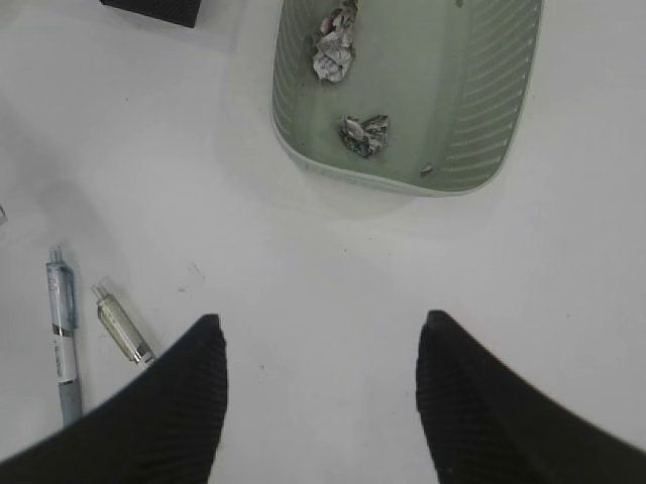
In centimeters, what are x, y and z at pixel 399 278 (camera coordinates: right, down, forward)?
(5.7, 4.3, 38.2)

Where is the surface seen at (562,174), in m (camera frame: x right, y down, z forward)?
(0.191, -0.039, 0.400)

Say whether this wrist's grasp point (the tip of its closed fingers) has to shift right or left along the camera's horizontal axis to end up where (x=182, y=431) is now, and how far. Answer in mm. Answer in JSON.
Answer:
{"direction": "left", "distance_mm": 23}

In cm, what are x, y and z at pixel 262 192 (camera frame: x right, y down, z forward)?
(-4.8, -2.4, 37.8)

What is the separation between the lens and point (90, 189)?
367 millimetres

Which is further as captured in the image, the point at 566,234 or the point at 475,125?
the point at 566,234

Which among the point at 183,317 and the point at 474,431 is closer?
the point at 474,431

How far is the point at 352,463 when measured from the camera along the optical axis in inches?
14.53

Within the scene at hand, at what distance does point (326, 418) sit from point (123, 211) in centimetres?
21.5

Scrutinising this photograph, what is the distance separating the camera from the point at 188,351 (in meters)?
0.096

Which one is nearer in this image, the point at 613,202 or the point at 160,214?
the point at 160,214

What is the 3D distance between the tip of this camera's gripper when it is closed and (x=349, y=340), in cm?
26.3

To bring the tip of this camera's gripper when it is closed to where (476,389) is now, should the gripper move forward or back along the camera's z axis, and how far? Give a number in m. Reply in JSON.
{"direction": "back", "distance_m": 0.038}

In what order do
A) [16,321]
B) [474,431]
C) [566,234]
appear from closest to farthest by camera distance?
[474,431], [16,321], [566,234]

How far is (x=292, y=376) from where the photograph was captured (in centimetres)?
36.9

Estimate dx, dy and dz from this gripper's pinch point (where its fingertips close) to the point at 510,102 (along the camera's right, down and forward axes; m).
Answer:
(0.120, -0.103, 0.200)

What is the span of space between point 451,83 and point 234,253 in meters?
0.217

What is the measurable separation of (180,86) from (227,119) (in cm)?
4.4

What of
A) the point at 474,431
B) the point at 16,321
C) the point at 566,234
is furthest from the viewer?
the point at 566,234

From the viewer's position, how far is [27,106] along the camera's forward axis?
1.211 ft

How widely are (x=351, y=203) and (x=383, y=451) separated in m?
0.187

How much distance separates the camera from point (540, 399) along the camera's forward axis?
81 mm

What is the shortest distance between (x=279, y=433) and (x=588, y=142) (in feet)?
1.093

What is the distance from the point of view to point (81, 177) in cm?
36.7

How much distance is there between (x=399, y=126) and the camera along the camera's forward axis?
1.280 ft

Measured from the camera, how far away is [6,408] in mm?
352

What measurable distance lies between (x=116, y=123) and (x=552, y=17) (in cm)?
35.8
